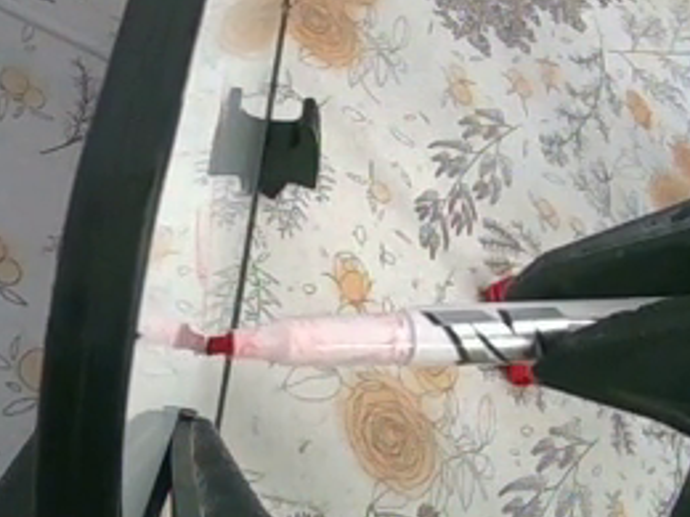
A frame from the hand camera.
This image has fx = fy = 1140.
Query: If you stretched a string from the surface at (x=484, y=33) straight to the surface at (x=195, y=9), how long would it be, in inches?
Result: Best guess: 18.2 inches.
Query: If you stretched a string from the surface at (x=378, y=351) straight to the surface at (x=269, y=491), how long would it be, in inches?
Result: Best guess: 6.3 inches.
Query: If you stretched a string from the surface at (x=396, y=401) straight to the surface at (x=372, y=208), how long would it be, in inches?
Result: Best guess: 3.0 inches.
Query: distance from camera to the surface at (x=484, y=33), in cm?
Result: It's about 53.5 centimetres away.
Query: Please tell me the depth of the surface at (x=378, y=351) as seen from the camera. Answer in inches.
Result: I'd estimate 7.2 inches.
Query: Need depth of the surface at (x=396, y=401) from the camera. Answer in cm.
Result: 38.5 centimetres or so.
